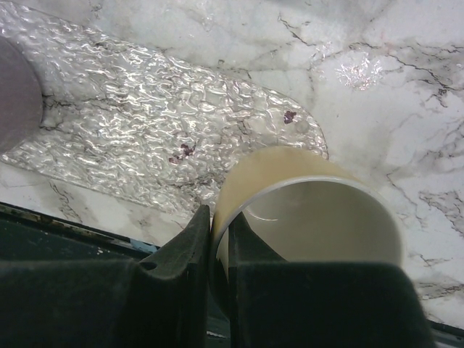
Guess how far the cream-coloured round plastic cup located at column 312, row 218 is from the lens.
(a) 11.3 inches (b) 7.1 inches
b
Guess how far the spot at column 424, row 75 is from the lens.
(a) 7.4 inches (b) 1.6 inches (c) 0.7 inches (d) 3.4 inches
a
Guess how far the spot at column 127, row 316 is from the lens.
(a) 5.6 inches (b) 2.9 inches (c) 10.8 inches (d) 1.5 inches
d
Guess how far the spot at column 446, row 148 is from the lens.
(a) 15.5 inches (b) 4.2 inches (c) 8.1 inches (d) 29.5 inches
c
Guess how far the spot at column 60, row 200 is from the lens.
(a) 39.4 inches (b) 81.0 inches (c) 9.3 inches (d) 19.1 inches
c
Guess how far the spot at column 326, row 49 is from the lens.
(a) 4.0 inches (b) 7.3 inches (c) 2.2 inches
b
